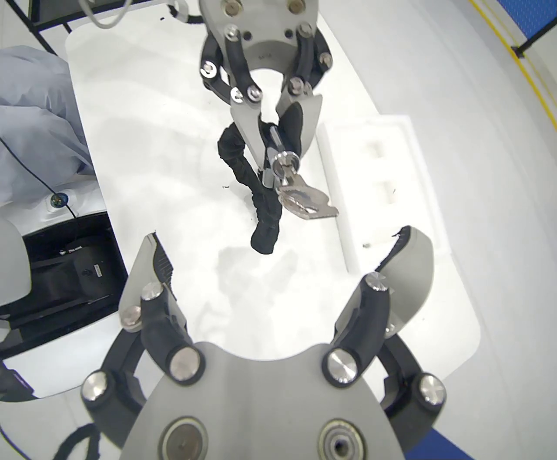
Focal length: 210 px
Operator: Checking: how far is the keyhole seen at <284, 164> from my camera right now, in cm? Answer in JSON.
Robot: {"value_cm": 13.8}
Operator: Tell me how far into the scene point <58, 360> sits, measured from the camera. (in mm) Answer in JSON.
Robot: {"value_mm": 504}
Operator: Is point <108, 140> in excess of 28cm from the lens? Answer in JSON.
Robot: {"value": true}
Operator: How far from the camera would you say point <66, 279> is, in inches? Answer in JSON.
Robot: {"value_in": 23.3}
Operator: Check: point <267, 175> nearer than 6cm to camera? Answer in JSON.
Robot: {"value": false}
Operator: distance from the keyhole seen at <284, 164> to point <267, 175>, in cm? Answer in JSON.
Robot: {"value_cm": 1.8}
